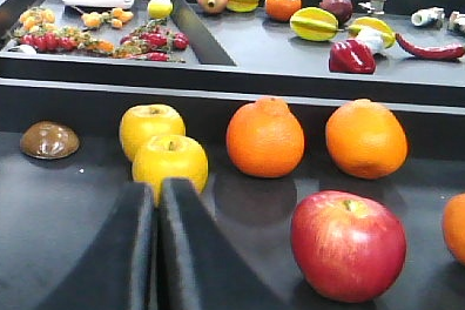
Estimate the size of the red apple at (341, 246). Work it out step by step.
Real size: about 9.6 cm
Endpoints: (291, 246), (405, 246)
Size in pixels = 405 - 291 = 114 px
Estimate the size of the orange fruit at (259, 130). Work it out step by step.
Real size: about 9.7 cm
Endpoints: (246, 104), (282, 175)
Size in pixels = sqrt((282 - 246)^2 + (175 - 104)^2) = 80 px
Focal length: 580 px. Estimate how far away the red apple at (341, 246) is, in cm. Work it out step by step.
Distance from the camera = focal length * real size / size in pixels = 580 * 9.6 / 114 = 48.8 cm
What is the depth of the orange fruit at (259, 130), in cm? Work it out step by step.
Distance from the camera = focal length * real size / size in pixels = 580 * 9.7 / 80 = 70.3 cm
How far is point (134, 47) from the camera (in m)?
1.12
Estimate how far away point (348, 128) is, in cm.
71.9
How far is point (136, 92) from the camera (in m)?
0.78
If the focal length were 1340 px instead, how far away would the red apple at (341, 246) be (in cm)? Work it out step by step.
Distance from the camera = focal length * real size / size in pixels = 1340 * 9.6 / 114 = 112.8 cm
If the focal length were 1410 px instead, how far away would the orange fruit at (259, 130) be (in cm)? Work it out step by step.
Distance from the camera = focal length * real size / size in pixels = 1410 * 9.7 / 80 = 171.0 cm
